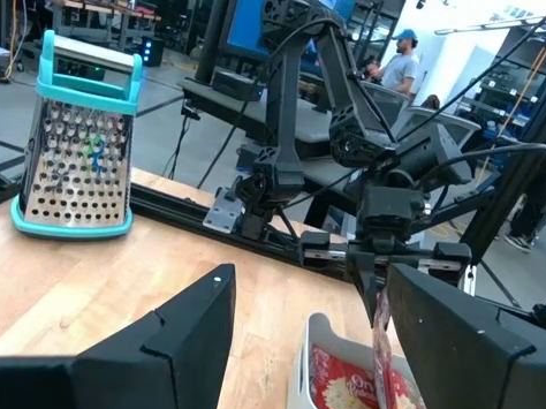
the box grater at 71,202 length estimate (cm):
24.9
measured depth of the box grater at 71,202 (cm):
49.1
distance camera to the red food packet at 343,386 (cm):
37.8
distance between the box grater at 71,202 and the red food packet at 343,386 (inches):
15.9
